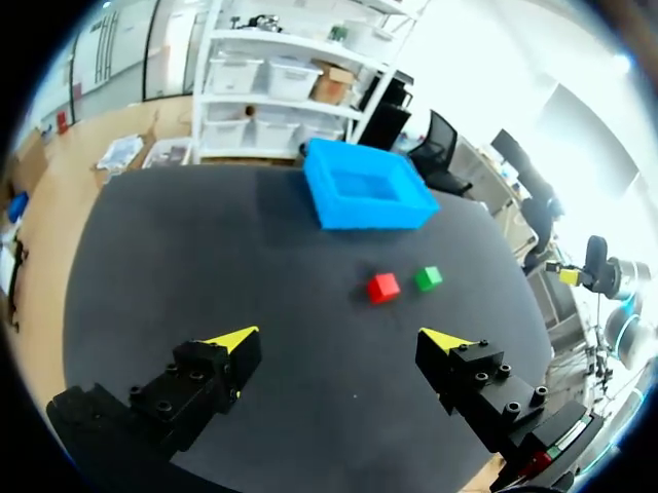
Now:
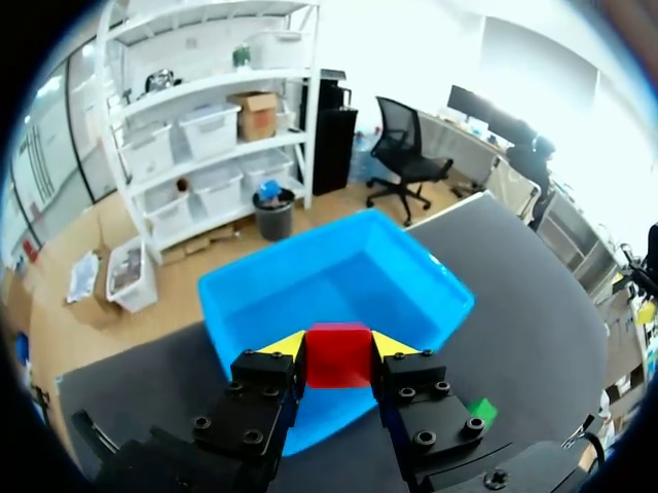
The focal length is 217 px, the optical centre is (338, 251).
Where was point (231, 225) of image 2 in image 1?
[271, 161]
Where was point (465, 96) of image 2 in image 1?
[509, 142]
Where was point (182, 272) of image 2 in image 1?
hidden
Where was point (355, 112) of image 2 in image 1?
[408, 115]
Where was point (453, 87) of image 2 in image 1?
[502, 131]
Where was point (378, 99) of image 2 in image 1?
[432, 112]
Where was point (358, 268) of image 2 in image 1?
[381, 184]
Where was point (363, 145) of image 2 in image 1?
[404, 144]
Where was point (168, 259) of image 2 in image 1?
[205, 164]
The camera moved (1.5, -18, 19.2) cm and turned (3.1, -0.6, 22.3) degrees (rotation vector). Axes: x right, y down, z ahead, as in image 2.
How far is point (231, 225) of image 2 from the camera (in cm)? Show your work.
Match in image 1: (271, 161)
Lens distortion: too large to triangulate
Estimated depth ≈ 128.6 cm
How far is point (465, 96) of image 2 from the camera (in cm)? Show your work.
Match in image 1: (509, 142)
Lens distortion: too large to triangulate
Estimated depth ≈ 192.7 cm
